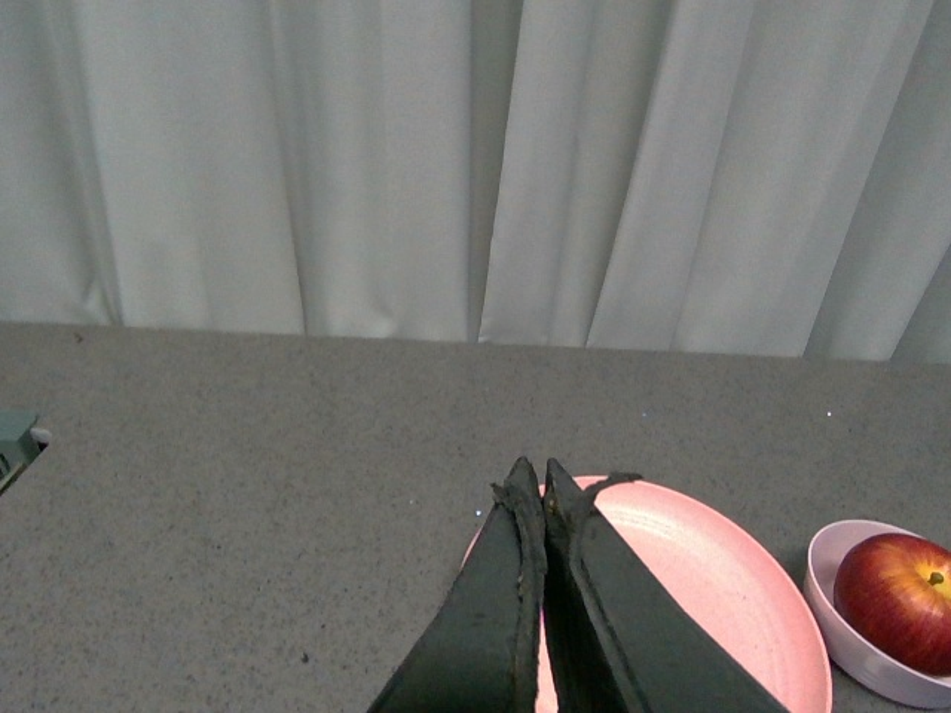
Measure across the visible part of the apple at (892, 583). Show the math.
Real size: about 7.3 cm
Edge pixels: (892, 534), (892, 657)
Size in pixels = 657 - 534 = 123 px
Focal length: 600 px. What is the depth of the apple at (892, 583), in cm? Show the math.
Distance from the camera = focal length * real size / size in pixels = 600 * 7.3 / 123 = 35.6 cm
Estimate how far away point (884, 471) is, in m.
0.546
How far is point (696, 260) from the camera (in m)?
0.644
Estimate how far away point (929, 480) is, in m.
0.541
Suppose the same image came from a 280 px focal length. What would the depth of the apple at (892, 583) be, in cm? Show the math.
Distance from the camera = focal length * real size / size in pixels = 280 * 7.3 / 123 = 16.6 cm
